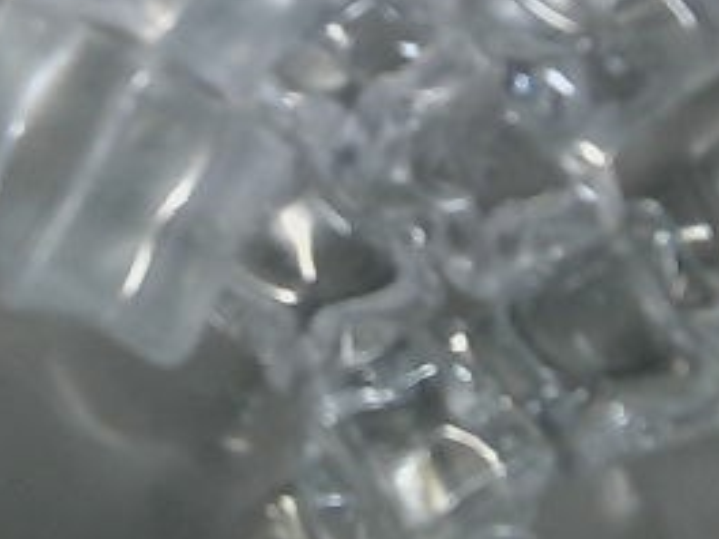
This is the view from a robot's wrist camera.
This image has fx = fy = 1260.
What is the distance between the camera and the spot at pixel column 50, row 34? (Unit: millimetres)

175 mm

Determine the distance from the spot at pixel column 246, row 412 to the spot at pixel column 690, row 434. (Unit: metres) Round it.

0.06 m

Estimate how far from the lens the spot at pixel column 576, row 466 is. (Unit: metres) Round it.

0.17 m

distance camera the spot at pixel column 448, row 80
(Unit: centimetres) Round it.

18 cm

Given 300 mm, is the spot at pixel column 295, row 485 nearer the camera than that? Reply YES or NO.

YES

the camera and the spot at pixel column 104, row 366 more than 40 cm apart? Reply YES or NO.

NO

